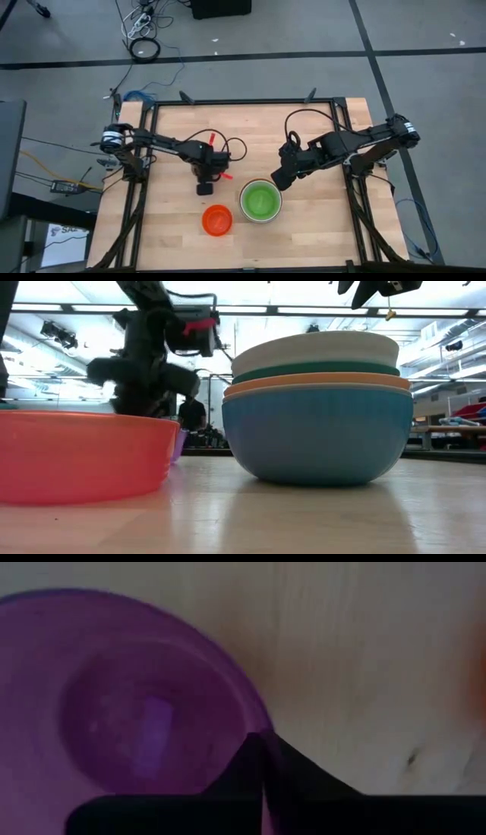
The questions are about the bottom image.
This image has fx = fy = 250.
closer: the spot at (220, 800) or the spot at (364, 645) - the spot at (220, 800)
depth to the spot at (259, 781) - 64 mm
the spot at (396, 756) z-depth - 141 mm
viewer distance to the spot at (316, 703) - 124 mm
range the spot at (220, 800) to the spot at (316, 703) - 98 mm
